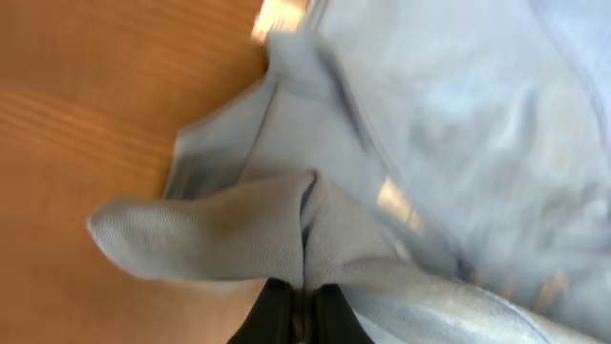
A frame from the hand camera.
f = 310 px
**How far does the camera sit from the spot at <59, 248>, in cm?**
Around 20.0 cm.

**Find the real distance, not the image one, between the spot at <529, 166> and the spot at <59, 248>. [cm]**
Around 30.0 cm.

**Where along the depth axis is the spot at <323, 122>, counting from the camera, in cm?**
Around 18.3 cm.

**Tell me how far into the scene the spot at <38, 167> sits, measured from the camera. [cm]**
Around 19.4 cm.

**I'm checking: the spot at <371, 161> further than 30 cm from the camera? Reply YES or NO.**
NO.

